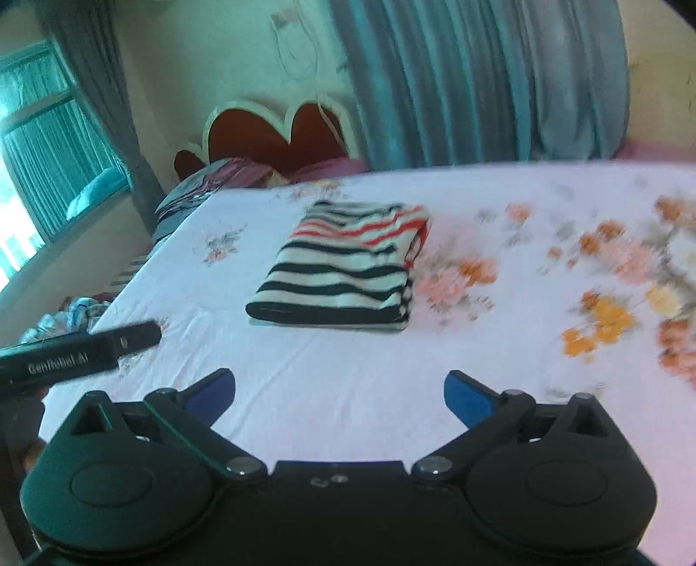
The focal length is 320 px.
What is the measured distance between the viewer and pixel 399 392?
29.7cm

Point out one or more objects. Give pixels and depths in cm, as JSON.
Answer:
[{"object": "striped garment", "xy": [343, 270], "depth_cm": 43.7}, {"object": "floral sheet", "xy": [543, 357], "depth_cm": 26.8}]

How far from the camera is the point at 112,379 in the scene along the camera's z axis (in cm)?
43.0

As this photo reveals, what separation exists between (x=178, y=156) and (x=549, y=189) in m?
2.333

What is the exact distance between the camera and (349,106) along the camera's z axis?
1538 mm

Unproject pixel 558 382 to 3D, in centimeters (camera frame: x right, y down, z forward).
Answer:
(19.9, 7.9, 24.3)

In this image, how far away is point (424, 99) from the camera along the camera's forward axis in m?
1.360

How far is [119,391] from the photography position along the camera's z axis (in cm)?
40.4

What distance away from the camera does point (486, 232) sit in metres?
0.448

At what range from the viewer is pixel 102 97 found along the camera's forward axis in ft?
4.411

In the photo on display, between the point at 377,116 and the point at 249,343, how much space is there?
150.8 centimetres

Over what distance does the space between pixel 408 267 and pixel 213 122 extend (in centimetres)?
195.2

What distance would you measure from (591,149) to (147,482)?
180.0 cm

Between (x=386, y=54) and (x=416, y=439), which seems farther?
(x=386, y=54)

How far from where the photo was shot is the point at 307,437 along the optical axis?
28.5cm

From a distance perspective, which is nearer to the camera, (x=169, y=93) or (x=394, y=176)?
(x=394, y=176)

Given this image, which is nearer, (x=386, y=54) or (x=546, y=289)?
(x=546, y=289)

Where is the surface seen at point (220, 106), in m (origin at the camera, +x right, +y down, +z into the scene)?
(-0.771, -1.203, 1.692)
